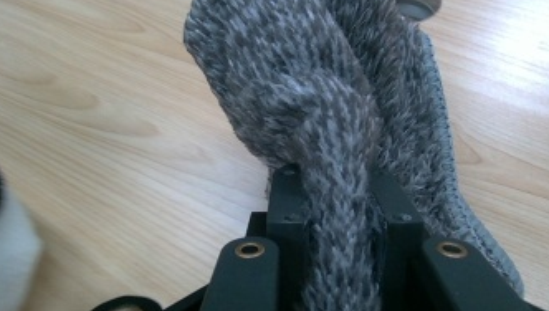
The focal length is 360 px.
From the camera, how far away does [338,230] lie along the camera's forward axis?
0.262 ft

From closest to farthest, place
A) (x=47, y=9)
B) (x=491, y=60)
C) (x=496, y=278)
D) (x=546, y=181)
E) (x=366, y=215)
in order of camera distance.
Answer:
1. (x=496, y=278)
2. (x=366, y=215)
3. (x=546, y=181)
4. (x=491, y=60)
5. (x=47, y=9)

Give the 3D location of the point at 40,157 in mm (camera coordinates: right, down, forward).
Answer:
(-132, 2, 212)

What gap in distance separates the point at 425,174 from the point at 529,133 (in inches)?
3.04

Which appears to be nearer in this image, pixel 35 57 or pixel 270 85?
pixel 270 85

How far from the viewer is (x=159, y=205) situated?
0.18m

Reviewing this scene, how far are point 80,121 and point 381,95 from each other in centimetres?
18.0

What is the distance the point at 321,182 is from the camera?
0.09 m

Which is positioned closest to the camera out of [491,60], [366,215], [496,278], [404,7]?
[496,278]

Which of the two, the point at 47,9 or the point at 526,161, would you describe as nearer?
the point at 526,161

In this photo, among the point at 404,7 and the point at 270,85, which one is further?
the point at 404,7

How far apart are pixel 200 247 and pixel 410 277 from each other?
11.7 centimetres

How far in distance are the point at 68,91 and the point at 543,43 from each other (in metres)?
0.29

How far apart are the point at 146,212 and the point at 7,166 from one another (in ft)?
0.31

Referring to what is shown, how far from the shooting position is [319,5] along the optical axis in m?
0.10

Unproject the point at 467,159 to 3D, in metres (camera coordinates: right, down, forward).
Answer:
(0.096, 0.002, 0.173)

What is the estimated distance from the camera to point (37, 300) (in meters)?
0.17

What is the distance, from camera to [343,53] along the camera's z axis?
0.09 meters

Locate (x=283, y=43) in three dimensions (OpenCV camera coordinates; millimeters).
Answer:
(3, -29, 95)

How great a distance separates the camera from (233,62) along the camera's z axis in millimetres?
101

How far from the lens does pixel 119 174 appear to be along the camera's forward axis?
0.648 feet

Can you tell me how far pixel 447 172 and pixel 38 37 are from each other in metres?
0.28

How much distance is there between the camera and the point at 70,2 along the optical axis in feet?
0.95
